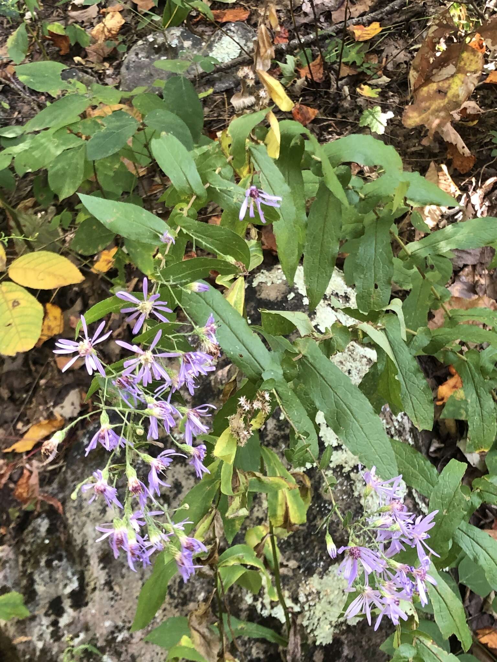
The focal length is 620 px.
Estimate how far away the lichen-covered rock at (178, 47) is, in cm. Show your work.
Opposite edges: (125, 55), (251, 55)
Real span ~ 17.1 cm
Span in the image = 251 - 125 = 126 px
Depth = focal length * real span / span in the image = 620 * 17.1 / 126 = 84.1 cm
